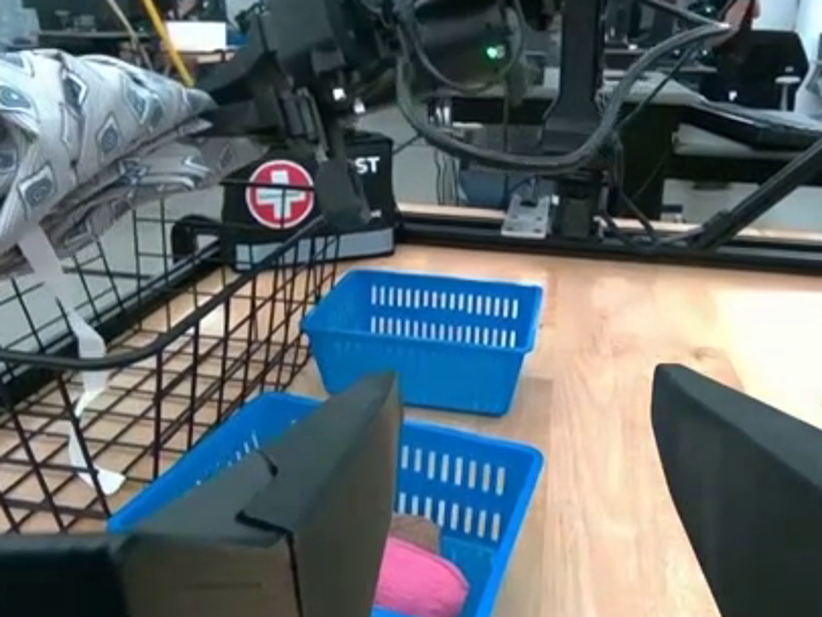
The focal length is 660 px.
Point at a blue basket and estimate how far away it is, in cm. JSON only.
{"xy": [376, 309], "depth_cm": 51.5}
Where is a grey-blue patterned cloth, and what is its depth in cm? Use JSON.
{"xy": [29, 141], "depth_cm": 27.9}
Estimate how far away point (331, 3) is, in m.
0.332
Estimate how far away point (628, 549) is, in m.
0.327
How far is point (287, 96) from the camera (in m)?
0.368
